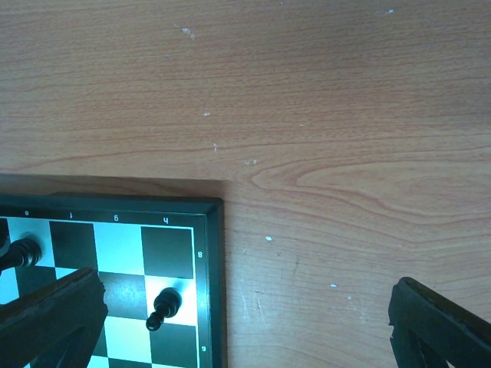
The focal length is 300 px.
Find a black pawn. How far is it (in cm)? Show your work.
Pixel: (167, 302)
Opposite edges: (153, 330), (174, 289)
Span in the image = sqrt((174 - 153)^2 + (330 - 289)^2) = 46 px
True span ≈ 2.6 cm
Depth = focal length * true span / span in the image = 300 * 2.6 / 46 = 17.0 cm
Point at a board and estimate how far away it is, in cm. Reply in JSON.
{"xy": [147, 245], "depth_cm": 17.9}
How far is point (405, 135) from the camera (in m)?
0.159
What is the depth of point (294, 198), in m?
0.175
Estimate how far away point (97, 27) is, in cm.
17.6
